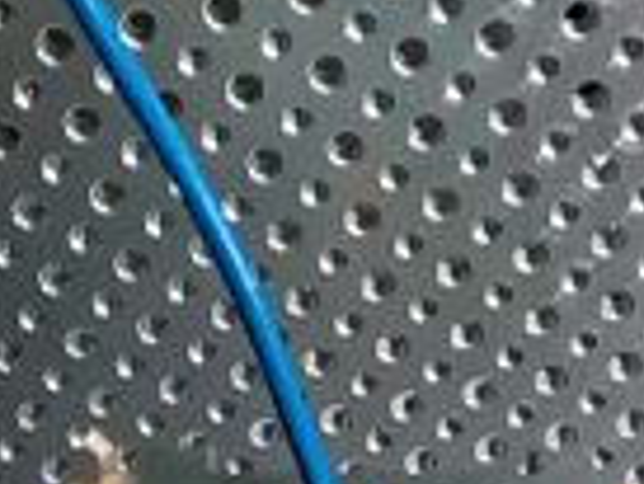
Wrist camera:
Range to point (514,105)?
Answer:
35 cm
Compute the depth of point (195,279) in camera coordinates.
Answer:
36 cm
How far does point (312,237) sit from point (608,176)?
Answer:
8 cm
Is point (303,307) out past 30 cm from the camera?
Answer:
yes
I'd like the distance from the camera to point (312,237).
Answer:
36 cm
I want to know how far point (101,82) is from the camera.
Answer:
34 cm
distance point (195,279) and point (303,307)
Answer:
3 cm
What's the as-the-crow-flies distance from point (152,209) to point (101,82)?
Answer:
3 cm
